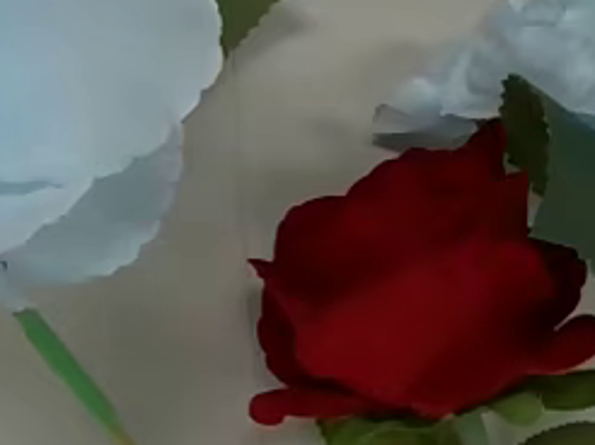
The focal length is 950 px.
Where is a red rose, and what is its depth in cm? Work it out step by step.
Location: (422, 279)
Opposite edges: (357, 183), (445, 414)
Size in the image = √((445 − 357)² + (414 − 183)²) = 247 px
Real size ≈ 5.8 cm
Depth = focal length × real size / size in the image = 950 × 5.8 / 247 = 22.3 cm
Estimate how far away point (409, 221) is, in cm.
21.7
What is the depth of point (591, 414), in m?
0.309
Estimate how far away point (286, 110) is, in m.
0.270
